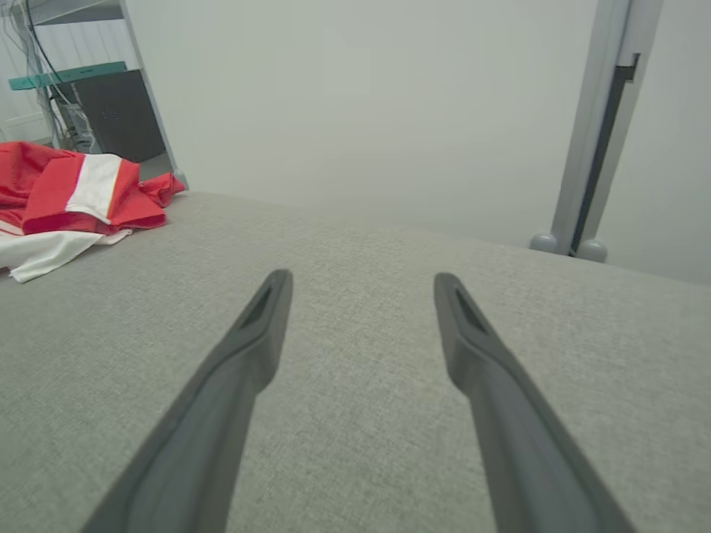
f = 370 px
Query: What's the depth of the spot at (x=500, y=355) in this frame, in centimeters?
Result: 7.5
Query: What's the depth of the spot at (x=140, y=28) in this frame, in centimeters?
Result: 83.2
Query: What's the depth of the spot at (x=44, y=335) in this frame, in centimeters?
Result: 25.7
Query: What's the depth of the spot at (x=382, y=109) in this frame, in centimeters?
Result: 61.0
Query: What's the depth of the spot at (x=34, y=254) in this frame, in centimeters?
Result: 34.3
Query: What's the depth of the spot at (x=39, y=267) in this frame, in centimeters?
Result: 33.8
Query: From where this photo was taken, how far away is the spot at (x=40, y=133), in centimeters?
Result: 241.3
